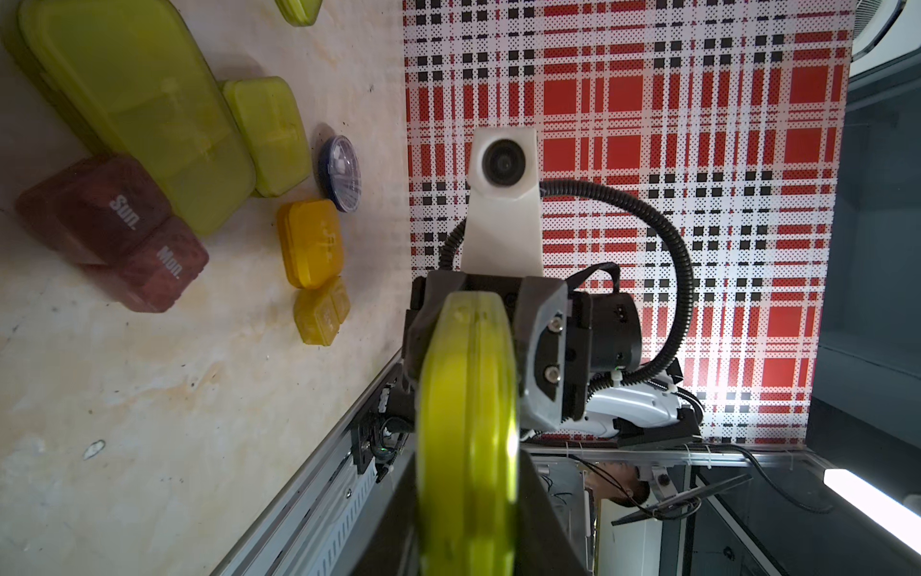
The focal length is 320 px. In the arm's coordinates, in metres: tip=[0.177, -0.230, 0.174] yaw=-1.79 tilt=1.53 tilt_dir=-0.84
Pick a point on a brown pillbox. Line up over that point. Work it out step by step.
Brown pillbox: pixel (115, 229)
Going straight down, the gripper lands: left of the image
Offset right in the image ≈ -0.012 m (measured in the arm's xy plane; from this camera angle, the point appears right of the landing spot)
Offset up in the image ≈ 0.079 m
Image right, in the arm's axes = (cos(yaw), sin(yaw)) = (cos(-1.79), sin(-1.79)) = (-0.217, -0.976)
Image up, in the arm's axes = (-sin(yaw), cos(yaw)) = (0.976, -0.217)
Move = offset right × image right + offset up × image up = -0.012 × (-0.217, -0.976) + 0.079 × (0.976, -0.217) = (0.080, -0.005) m
New position = tip + move = (0.177, -0.230) + (0.080, -0.005) = (0.257, -0.235) m
Distance to move = √(0.080² + (-0.005)²) = 0.080 m
Lined up to begin with (within 0.02 m)? 0.080 ≥ 0.02, so no
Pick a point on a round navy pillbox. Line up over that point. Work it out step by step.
Round navy pillbox: pixel (341, 171)
Going straight down, the gripper lands: left of the image
Offset right in the image ≈ 0.135 m
Offset up in the image ≈ 0.258 m
Image right, in the arm's axes = (cos(yaw), sin(yaw)) = (cos(-1.79), sin(-1.79)) = (-0.217, -0.976)
Image up, in the arm's axes = (-sin(yaw), cos(yaw)) = (0.976, -0.217)
Move = offset right × image right + offset up × image up = 0.135 × (-0.217, -0.976) + 0.258 × (0.976, -0.217) = (0.223, -0.188) m
New position = tip + move = (0.177, -0.230) + (0.223, -0.188) = (0.400, -0.418) m
Distance to move = √(0.223² + (-0.188)²) = 0.292 m
Lined up to begin with (within 0.02 m)? 0.292 ≥ 0.02, so no
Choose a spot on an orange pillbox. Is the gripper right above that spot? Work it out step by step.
Orange pillbox: pixel (311, 244)
Going straight down, the gripper lands: left of the image
Offset right in the image ≈ 0.113 m
Offset up in the image ≈ 0.157 m
Image right, in the arm's axes = (cos(yaw), sin(yaw)) = (cos(-1.79), sin(-1.79)) = (-0.217, -0.976)
Image up, in the arm's axes = (-sin(yaw), cos(yaw)) = (0.976, -0.217)
Move = offset right × image right + offset up × image up = 0.113 × (-0.217, -0.976) + 0.157 × (0.976, -0.217) = (0.129, -0.144) m
New position = tip + move = (0.177, -0.230) + (0.129, -0.144) = (0.306, -0.374) m
Distance to move = √(0.129² + (-0.144)²) = 0.193 m
Lined up (within 0.02 m)? 0.193 ≥ 0.02, so no
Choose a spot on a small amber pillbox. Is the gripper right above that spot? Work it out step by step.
Small amber pillbox: pixel (321, 311)
Going straight down, the gripper lands: left of the image
Offset right in the image ≈ 0.151 m
Offset up in the image ≈ 0.115 m
Image right, in the arm's axes = (cos(yaw), sin(yaw)) = (cos(-1.79), sin(-1.79)) = (-0.217, -0.976)
Image up, in the arm's axes = (-sin(yaw), cos(yaw)) = (0.976, -0.217)
Move = offset right × image right + offset up × image up = 0.151 × (-0.217, -0.976) + 0.115 × (0.976, -0.217) = (0.079, -0.172) m
New position = tip + move = (0.177, -0.230) + (0.079, -0.172) = (0.256, -0.402) m
Distance to move = √(0.079² + (-0.172)²) = 0.189 m
Lined up (within 0.02 m)? 0.189 ≥ 0.02, so no
